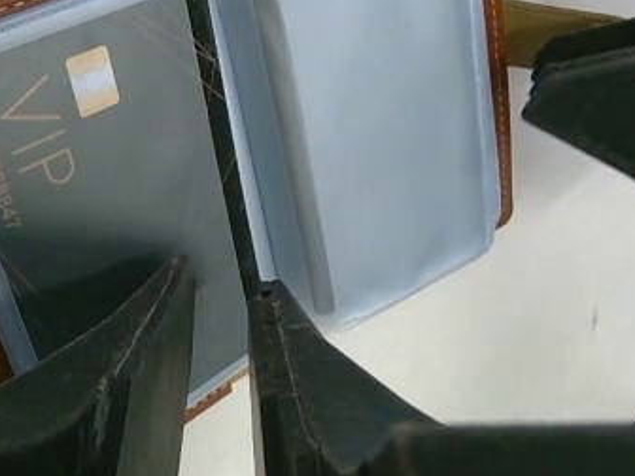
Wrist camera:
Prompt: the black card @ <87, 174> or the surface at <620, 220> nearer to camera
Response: The black card @ <87, 174> is nearer.

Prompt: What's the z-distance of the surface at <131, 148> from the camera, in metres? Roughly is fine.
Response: It's about 0.13 metres away.

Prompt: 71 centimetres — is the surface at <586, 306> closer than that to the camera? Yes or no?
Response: Yes

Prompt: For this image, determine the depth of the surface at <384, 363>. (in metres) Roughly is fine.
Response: Approximately 0.22 metres.

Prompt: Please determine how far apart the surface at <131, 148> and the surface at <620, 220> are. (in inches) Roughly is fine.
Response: Just about 10 inches.

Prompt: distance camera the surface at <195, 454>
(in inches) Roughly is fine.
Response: Around 7 inches.

